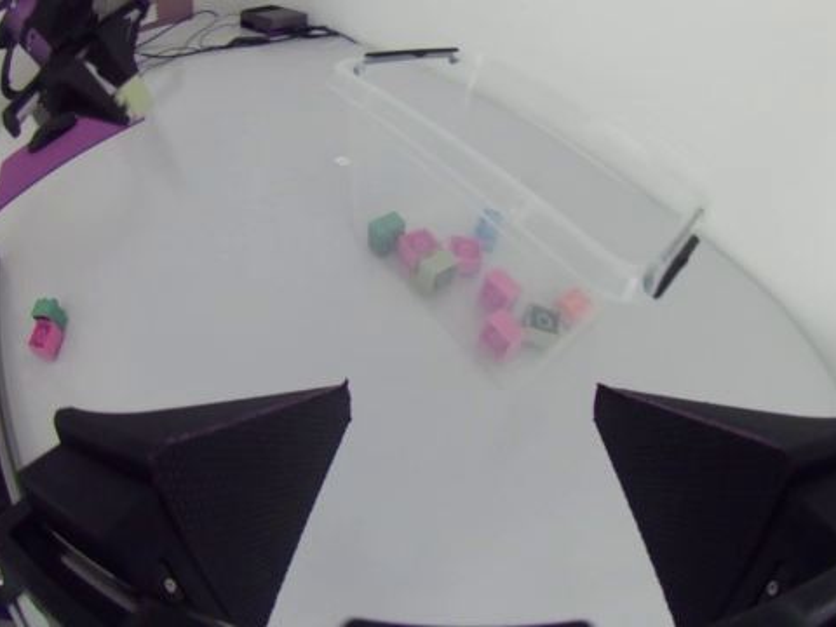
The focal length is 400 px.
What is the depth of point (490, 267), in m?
0.250
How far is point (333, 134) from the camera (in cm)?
51.2
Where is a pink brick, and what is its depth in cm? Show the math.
Position in the image: (502, 331)
Edges: (486, 319), (516, 349)
Apparent size = sqrt((516 - 486)**2 + (349 - 319)**2) = 42 px
Actual size ~ 3.0 cm
Distance = focal length * actual size / apparent size = 400 * 3.0 / 42 = 28.6 cm
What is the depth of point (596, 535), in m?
0.255
